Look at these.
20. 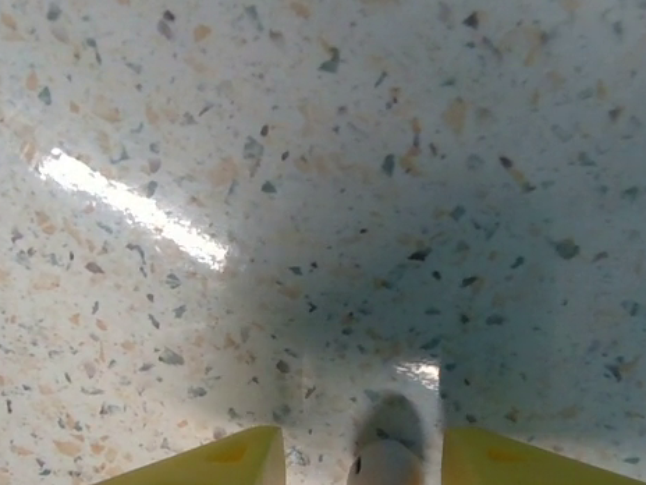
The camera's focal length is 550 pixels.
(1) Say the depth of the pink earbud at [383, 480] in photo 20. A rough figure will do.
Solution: 9cm.
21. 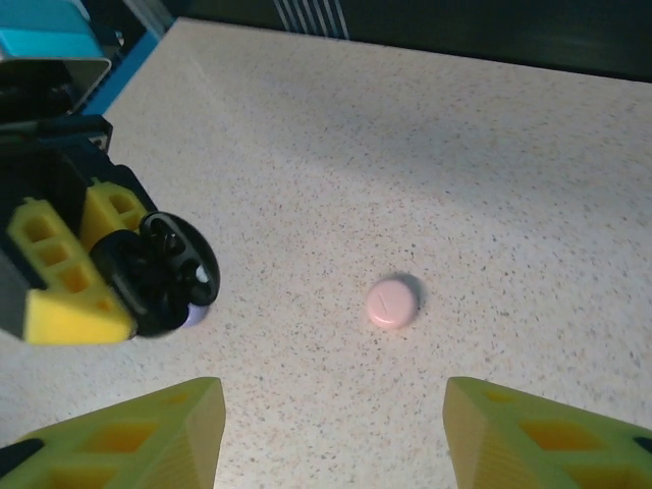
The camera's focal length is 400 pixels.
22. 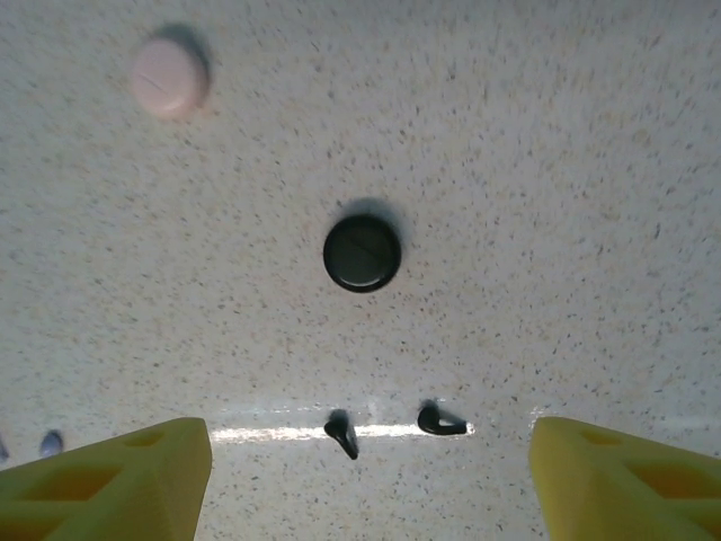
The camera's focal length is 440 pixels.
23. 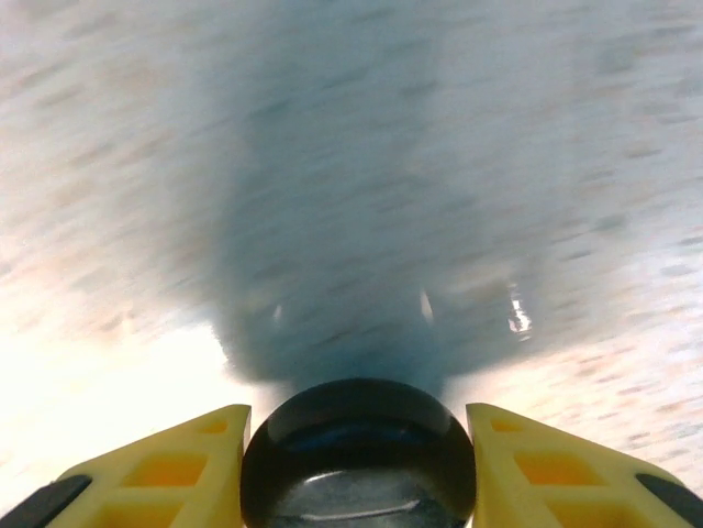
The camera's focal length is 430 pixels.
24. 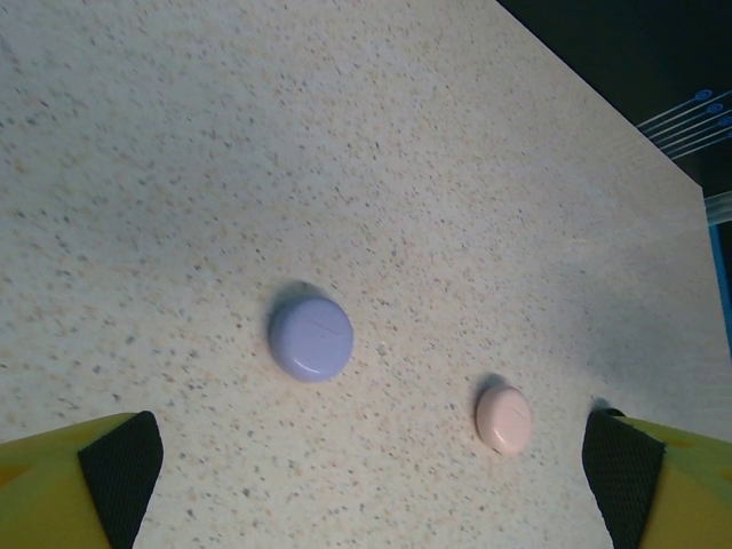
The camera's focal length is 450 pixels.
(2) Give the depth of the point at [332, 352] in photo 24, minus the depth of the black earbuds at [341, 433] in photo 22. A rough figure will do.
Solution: -5cm.
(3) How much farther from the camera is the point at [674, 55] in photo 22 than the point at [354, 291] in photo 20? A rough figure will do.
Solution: 15cm.
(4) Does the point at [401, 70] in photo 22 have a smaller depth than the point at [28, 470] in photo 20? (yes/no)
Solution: No.
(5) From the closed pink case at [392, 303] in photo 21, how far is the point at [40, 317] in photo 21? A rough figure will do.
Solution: 28cm.
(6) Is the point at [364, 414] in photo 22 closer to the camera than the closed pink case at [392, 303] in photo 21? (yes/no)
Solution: Yes.
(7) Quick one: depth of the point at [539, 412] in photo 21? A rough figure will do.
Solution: 7cm.
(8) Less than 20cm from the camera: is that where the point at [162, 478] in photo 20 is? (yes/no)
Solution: Yes.
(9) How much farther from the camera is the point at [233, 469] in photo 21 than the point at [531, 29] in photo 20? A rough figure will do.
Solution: 30cm.
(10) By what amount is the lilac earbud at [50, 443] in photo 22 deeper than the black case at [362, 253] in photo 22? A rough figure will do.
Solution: 8cm.
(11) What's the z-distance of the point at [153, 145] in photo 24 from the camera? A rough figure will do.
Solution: 24cm.
